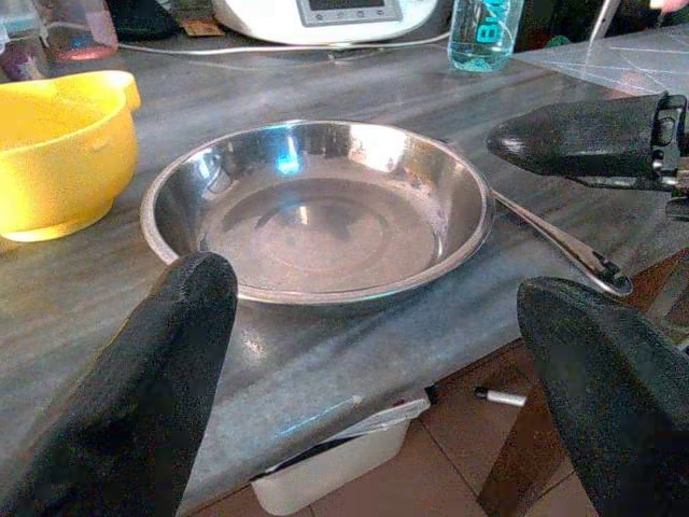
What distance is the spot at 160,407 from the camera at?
Depth: 0.064 m.
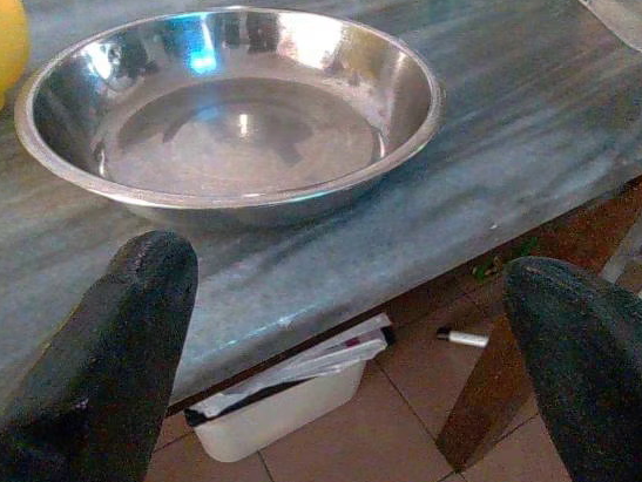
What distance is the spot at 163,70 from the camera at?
Depth: 0.229 m.
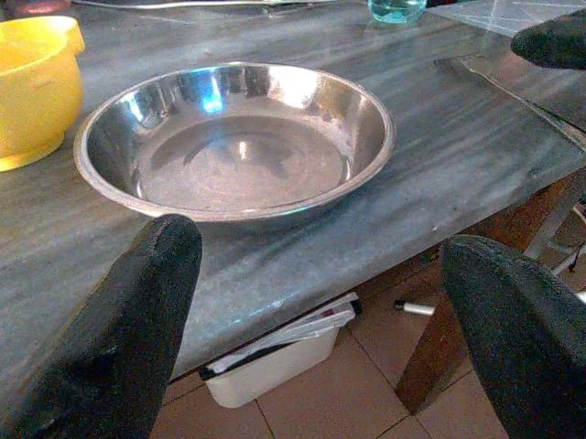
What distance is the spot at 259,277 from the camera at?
Depth: 0.159 m.
